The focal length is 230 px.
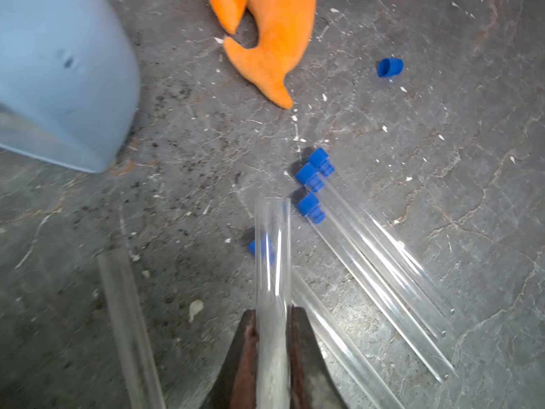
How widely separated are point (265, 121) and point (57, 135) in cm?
13.1

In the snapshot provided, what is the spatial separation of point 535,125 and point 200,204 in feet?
1.16

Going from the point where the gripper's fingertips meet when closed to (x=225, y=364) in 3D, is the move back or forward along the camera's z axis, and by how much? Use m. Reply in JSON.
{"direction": "back", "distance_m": 0.029}

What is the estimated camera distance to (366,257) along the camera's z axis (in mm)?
178

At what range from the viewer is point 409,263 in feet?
0.60

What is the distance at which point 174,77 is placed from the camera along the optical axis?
185 mm

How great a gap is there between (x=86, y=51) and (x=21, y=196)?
0.11 m

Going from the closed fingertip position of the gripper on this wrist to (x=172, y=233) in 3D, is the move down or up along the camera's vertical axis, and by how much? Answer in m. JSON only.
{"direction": "up", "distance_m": 0.028}

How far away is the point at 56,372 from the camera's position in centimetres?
13.6

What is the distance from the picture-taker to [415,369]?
16.6 cm

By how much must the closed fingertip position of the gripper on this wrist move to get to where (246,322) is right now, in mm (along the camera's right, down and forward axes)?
(-11, -7, -13)

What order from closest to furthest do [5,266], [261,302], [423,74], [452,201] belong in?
[261,302] < [5,266] < [452,201] < [423,74]

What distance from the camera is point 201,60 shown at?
0.19 meters

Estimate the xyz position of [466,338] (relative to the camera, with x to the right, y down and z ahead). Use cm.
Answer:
(14.8, 9.6, 17.7)

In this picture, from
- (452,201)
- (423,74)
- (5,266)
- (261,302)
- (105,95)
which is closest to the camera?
(261,302)

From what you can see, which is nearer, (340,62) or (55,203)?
(55,203)

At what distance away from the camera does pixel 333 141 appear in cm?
19.6

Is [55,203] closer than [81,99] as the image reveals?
No

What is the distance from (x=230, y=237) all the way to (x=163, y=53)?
155 mm

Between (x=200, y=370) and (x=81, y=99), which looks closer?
(x=81, y=99)

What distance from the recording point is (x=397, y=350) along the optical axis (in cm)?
16.7

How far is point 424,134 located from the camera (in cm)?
21.4

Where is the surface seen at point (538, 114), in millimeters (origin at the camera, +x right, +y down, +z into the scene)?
(292, -92, 244)

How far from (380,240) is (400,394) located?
0.10m

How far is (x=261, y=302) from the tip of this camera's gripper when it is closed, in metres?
0.02

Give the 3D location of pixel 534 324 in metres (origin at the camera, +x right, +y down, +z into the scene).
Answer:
(0.214, 0.092, 0.188)

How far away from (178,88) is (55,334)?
174 mm
